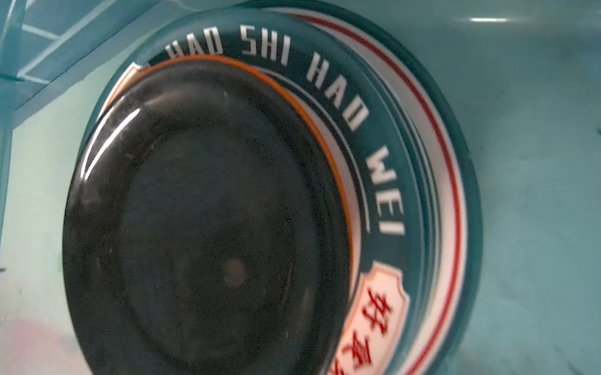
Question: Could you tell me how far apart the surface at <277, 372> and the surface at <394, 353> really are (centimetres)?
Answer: approximately 4.1 centimetres

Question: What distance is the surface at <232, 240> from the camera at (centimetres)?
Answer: approximately 15.3 centimetres

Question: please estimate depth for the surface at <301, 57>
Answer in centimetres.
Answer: approximately 15.5 centimetres

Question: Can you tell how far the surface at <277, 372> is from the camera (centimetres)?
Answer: approximately 14.2 centimetres

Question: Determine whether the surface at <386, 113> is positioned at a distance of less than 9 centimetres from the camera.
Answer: no

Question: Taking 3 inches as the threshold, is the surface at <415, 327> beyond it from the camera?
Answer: yes

